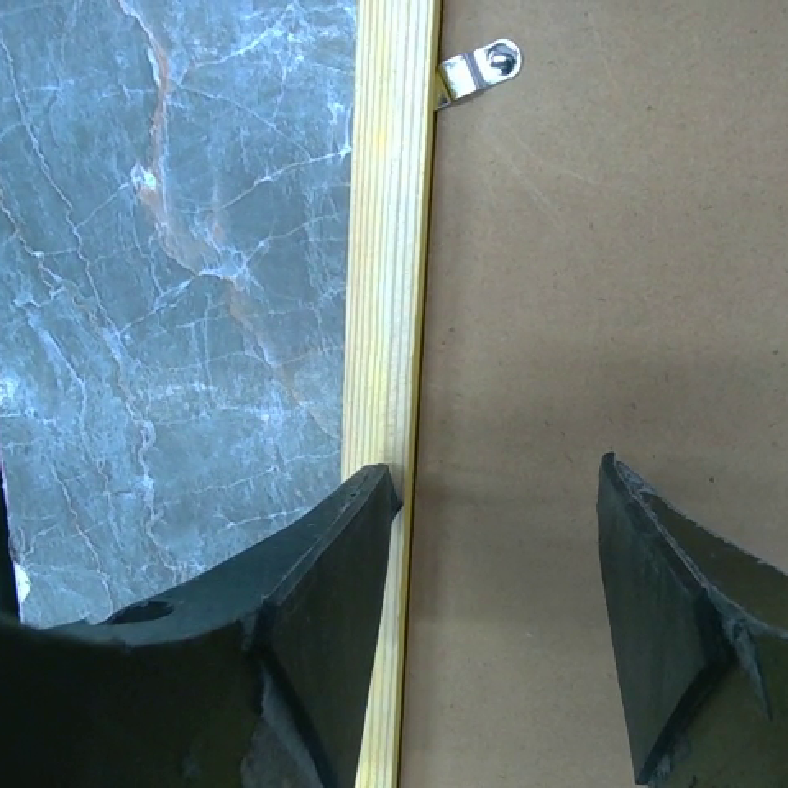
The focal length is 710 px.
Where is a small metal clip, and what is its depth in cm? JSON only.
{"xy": [486, 66], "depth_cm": 14.5}
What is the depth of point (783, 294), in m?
0.154
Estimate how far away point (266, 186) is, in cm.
16.1
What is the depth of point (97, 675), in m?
0.045
